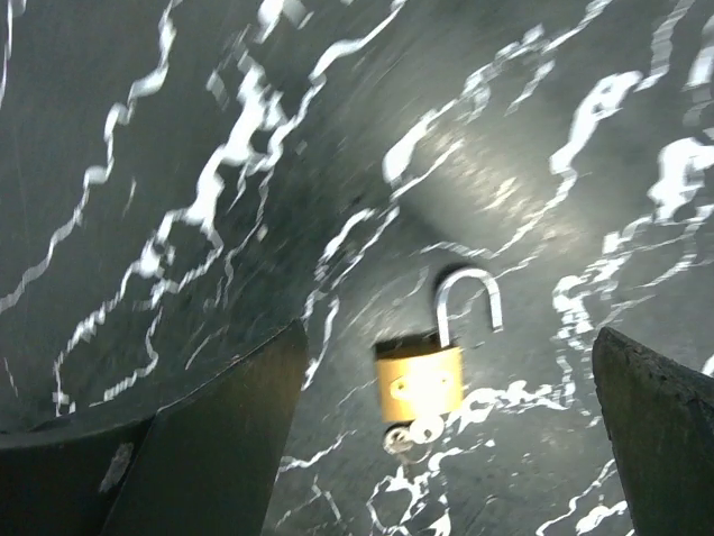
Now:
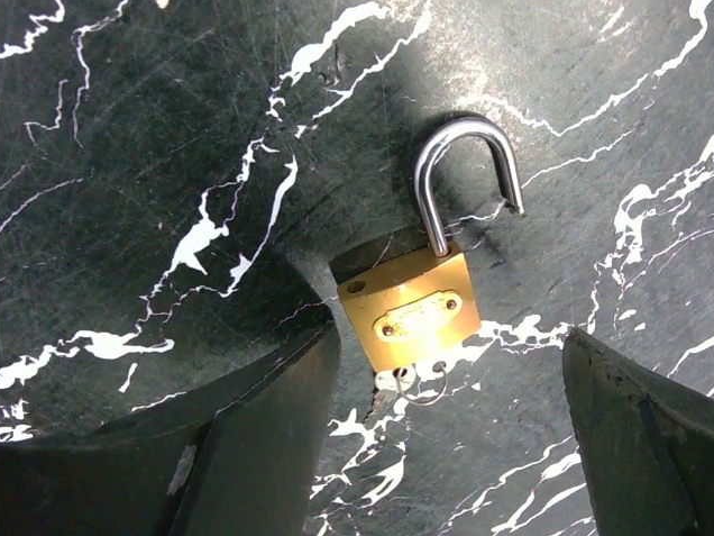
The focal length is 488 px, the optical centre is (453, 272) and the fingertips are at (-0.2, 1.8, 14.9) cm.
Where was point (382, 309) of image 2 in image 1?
[400, 372]
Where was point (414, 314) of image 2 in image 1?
[419, 383]
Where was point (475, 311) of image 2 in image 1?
[469, 384]
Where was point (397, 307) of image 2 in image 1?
[410, 373]
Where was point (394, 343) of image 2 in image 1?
[405, 399]
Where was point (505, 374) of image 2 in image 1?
[511, 432]
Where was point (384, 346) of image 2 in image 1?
[398, 401]
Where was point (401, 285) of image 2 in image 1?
[414, 358]
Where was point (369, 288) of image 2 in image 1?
[393, 357]
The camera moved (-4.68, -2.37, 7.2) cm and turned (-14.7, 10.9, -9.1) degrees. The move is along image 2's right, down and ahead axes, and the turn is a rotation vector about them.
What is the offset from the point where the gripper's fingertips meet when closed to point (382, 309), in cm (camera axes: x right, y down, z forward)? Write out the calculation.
Match in image 1: (400, 372)
Lens distortion: small
Corrected for the turn = (400, 372) rotated by (14.7, -10.9, 9.1) degrees = (299, 230)
Disparity in x = 299 - 382 = -83 px
Pixels from centre = 299 - 453 = -154 px
Depth = (focal length · move right - pixels from centre · move ahead) / disparity = (488 · (-4.68) - (-154) · 7.2) / (-83) = (-2283.84 - (-1108.8)) / (-83) = -1175.04 / (-83) = 14.2 cm
Right of the camera = (x - centre x) · depth / focal length = (382 - 453) · 14.2 / 488 = -2.1 cm
Down from the camera = (y - centre y) · depth / focal length = (309 - 272) · 14.2 / 488 = 1.1 cm
From the fingertips = (right, down, depth) - fingertips = (-2.1, 1.1, 14.2) - (-0.2, 1.8, 14.9) = (-1.9, -0.7, -0.7) cm
Between the fingers? maybe
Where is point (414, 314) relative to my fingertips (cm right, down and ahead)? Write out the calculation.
Match in image 1: (419, 383)
Lens distortion: small
Corrected for the turn = (419, 383) rotated by (14.7, -10.9, 9.1) degrees = (318, 243)
Disparity in x = 318 - 414 = -96 px
Pixels from centre = 318 - 453 = -135 px
Depth = (focal length · move right - pixels from centre · move ahead) / disparity = (488 · (-4.68) - (-135) · 7.2) / (-96) = (-2283.84 - (-972)) / (-96) = -1311.84 / (-96) = 13.7 cm
Right of the camera = (x - centre x) · depth / focal length = (414 - 453) · 13.7 / 488 = -1.1 cm
Down from the camera = (y - centre y) · depth / focal length = (314 - 272) · 13.7 / 488 = 1.2 cm
From the fingertips = (right, down, depth) - fingertips = (-1.1, 1.2, 13.7) - (-0.2, 1.8, 14.9) = (-0.9, -0.6, -1.2) cm
Between the fingers? maybe
